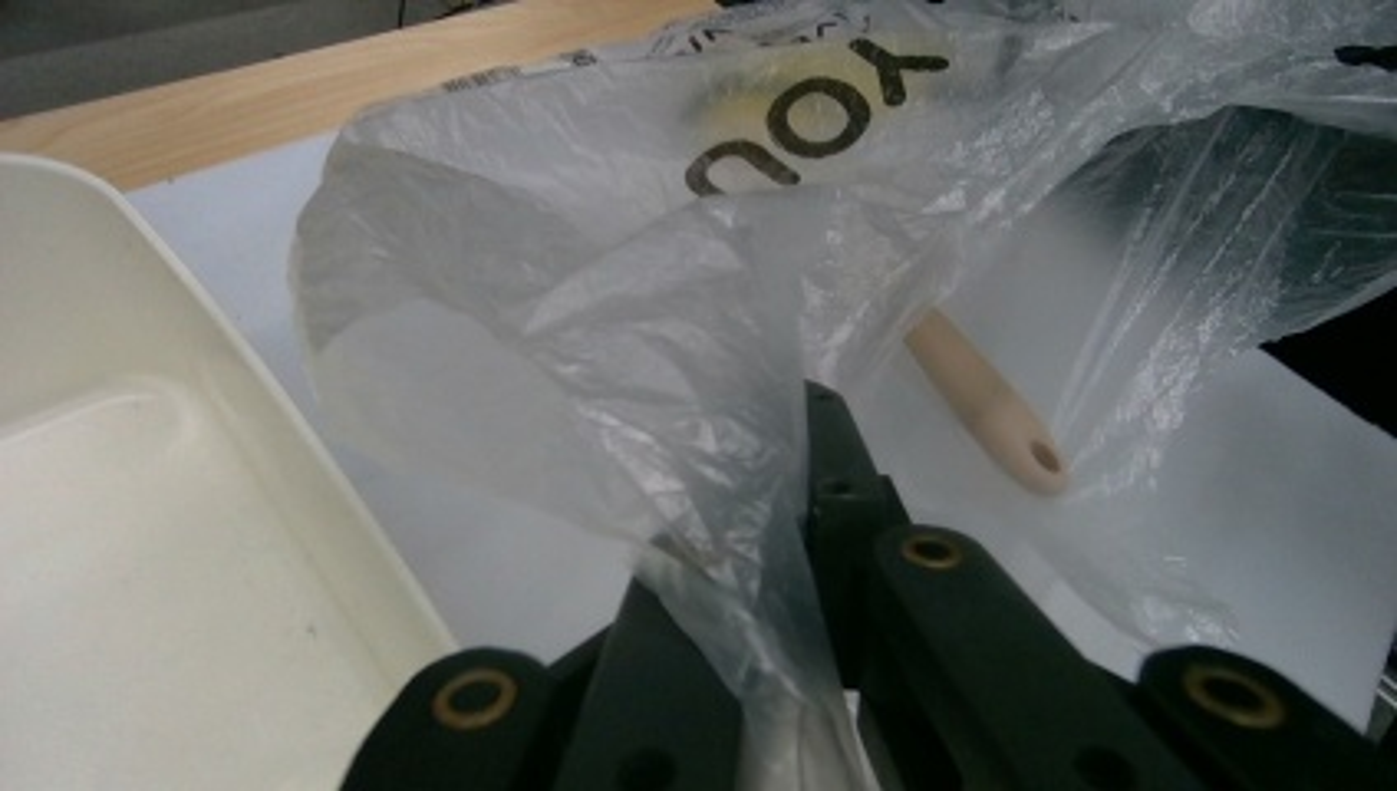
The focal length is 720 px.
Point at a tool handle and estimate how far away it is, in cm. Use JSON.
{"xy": [986, 410], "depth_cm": 31.9}
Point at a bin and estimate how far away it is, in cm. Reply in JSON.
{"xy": [146, 558], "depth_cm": 22.1}
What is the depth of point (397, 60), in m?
0.42
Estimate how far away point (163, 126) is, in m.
0.35
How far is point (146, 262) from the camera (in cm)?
19.3
